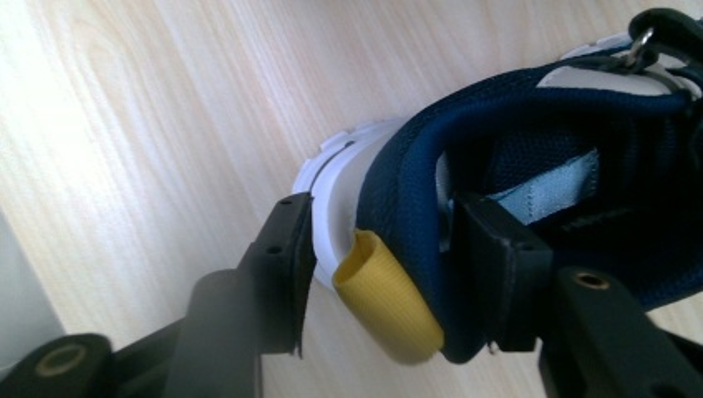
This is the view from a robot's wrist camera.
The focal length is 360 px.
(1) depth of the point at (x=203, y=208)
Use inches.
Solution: 6.8 inches
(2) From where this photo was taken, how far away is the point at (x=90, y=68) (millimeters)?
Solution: 167 millimeters
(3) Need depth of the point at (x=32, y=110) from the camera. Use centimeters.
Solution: 16.8 centimeters
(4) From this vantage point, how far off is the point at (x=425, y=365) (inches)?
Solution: 7.1 inches
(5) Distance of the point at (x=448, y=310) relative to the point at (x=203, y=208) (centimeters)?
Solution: 13.3 centimeters
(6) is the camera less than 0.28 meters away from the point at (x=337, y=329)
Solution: yes
